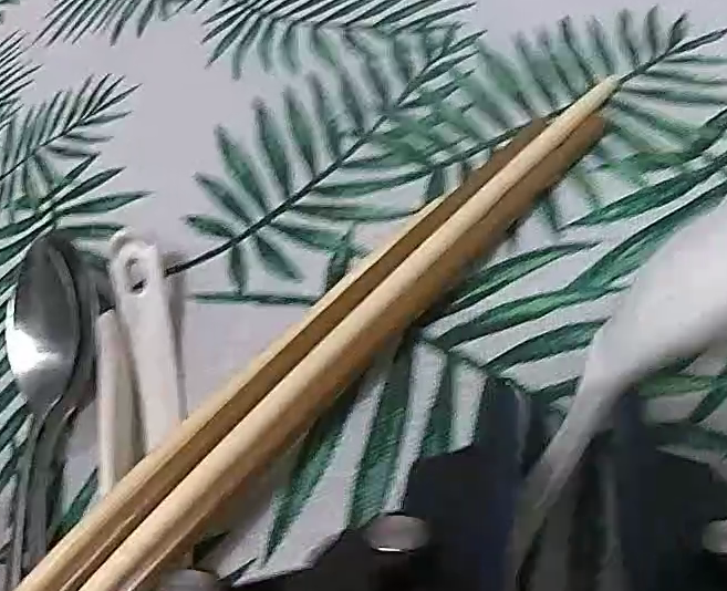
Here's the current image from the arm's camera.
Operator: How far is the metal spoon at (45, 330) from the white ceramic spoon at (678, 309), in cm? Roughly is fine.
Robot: 15
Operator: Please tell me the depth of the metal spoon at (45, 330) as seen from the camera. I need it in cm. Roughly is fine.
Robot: 17
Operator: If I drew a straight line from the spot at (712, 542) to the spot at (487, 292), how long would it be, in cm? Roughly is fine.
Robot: 9
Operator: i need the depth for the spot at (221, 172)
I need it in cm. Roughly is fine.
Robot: 20
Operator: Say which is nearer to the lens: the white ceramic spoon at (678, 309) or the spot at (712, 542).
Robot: spot at (712, 542)
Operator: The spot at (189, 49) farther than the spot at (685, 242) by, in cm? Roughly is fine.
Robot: 12
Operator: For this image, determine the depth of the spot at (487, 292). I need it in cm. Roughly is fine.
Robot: 15
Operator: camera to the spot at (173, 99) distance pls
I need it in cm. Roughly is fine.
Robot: 23
